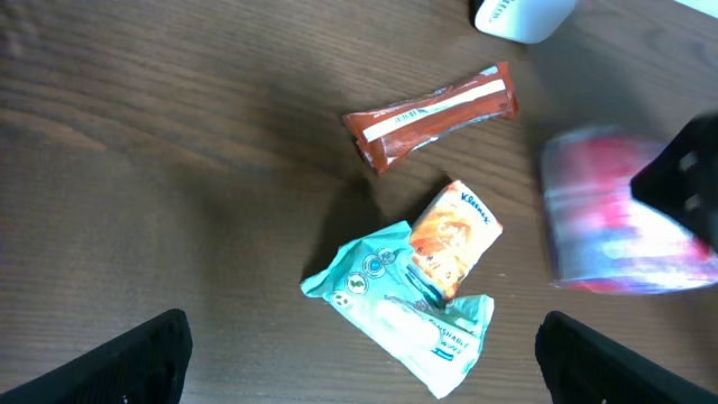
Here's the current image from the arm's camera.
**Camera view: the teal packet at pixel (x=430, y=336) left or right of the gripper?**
Right

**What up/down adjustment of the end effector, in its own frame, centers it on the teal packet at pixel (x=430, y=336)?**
Down 91 mm

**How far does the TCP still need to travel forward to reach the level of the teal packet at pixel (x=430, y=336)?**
86 mm

